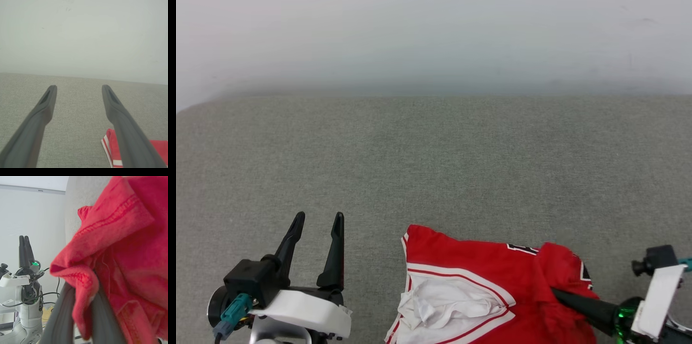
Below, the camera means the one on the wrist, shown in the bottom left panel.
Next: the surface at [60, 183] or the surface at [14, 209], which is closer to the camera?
The surface at [14, 209].

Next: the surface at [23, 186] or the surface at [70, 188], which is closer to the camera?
The surface at [70, 188].

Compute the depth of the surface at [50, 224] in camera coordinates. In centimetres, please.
Approx. 82 cm.

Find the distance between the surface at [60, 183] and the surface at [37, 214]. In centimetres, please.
Approx. 33 cm.

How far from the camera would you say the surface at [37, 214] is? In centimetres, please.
Approx. 81 cm.

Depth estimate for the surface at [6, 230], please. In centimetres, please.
Approx. 74 cm.

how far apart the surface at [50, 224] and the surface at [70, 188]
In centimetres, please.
Approx. 36 cm.

